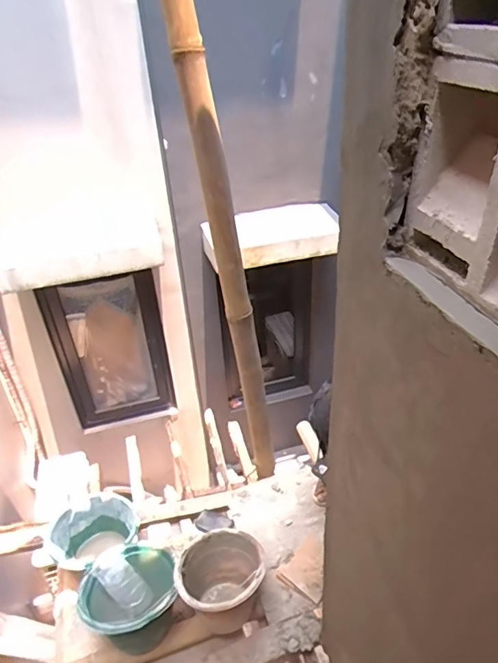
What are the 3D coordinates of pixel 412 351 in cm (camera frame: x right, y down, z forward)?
(17.3, 2.1, 50.7)

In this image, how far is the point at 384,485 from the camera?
2.198ft

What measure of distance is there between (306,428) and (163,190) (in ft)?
4.313

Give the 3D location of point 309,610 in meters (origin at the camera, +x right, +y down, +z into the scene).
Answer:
(0.165, 0.761, 1.311)

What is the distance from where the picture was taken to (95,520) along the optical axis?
1.521 meters

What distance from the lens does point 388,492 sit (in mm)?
660

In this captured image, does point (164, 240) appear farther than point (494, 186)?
Yes

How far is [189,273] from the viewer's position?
268.6 centimetres

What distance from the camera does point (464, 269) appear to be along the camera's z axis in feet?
1.467

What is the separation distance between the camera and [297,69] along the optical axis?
208.3 cm

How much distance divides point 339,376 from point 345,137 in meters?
0.339

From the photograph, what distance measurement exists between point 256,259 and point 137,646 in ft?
5.501

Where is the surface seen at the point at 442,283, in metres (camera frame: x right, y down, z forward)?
(0.188, -0.047, 0.468)

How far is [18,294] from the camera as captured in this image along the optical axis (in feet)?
6.790

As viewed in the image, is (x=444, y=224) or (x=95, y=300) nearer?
(x=444, y=224)

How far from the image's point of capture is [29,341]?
2.437 metres

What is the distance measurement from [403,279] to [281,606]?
1.168m

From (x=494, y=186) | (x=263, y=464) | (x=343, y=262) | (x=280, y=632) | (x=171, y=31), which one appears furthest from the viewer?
(x=263, y=464)

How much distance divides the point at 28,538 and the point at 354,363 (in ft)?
4.594

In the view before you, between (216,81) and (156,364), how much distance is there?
5.164 feet

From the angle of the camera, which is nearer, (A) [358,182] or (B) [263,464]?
(A) [358,182]

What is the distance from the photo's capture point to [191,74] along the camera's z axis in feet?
3.285

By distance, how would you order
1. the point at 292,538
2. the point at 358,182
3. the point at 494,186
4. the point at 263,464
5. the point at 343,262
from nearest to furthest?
the point at 494,186
the point at 358,182
the point at 343,262
the point at 292,538
the point at 263,464
